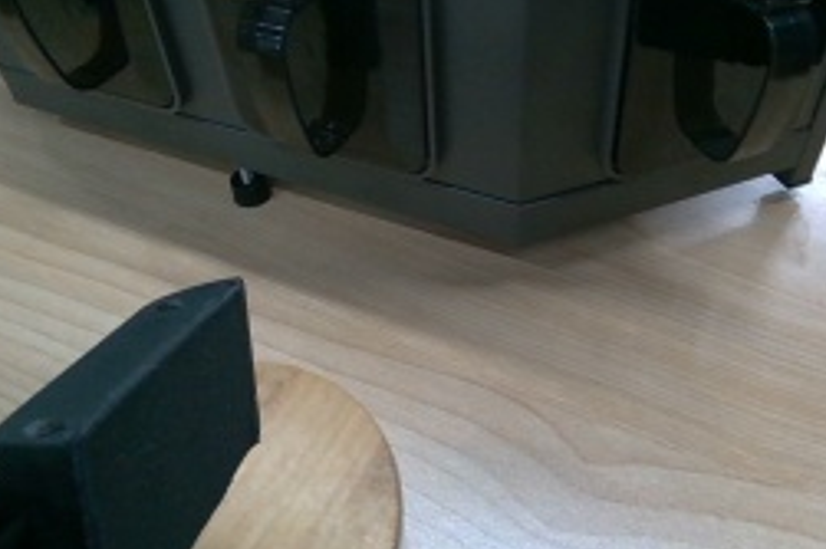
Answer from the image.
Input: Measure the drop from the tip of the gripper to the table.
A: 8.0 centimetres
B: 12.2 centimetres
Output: B
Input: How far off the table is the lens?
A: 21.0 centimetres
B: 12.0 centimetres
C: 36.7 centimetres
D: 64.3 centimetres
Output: A
